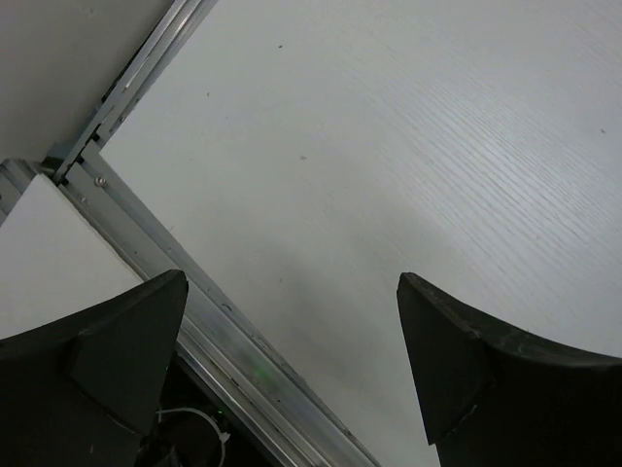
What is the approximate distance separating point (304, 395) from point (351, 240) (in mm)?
144

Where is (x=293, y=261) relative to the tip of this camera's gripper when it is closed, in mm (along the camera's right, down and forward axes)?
(-3, 3, 173)

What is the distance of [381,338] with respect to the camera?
0.306 meters

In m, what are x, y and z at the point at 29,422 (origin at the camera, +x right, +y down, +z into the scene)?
(-0.049, 0.033, 0.067)

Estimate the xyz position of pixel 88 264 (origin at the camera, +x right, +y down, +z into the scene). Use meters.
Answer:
(-0.206, 0.026, 0.364)

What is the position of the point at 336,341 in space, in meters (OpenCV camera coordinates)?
(0.027, 0.086, 0.315)

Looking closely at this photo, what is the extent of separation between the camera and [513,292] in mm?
281

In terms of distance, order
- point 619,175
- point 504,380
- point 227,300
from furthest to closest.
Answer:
point 227,300
point 619,175
point 504,380

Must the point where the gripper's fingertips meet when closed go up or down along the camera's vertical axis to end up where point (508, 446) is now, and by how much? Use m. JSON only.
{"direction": "down", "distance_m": 0.022}

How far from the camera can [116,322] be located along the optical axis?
0.096 m

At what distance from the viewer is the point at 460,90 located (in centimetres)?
28.7

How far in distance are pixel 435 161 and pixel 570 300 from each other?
0.457 ft

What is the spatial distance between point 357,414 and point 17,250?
1.204 feet

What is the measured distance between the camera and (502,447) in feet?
0.238

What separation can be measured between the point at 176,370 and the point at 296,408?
4.48 inches

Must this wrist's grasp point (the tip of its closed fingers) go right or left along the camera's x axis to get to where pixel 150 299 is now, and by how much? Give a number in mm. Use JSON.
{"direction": "left", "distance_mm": 42}

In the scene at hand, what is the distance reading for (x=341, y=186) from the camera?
1.021 feet

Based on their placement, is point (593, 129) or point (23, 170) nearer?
point (593, 129)

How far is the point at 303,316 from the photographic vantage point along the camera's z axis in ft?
1.054

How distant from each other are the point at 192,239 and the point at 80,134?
182 mm

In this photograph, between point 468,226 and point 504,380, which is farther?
point 468,226

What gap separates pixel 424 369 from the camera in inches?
4.57

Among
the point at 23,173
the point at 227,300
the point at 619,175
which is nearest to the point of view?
the point at 619,175

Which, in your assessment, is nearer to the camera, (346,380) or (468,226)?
(468,226)

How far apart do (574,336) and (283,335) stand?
0.220 m

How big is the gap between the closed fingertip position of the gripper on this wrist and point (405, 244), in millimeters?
173

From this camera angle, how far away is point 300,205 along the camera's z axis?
320 mm
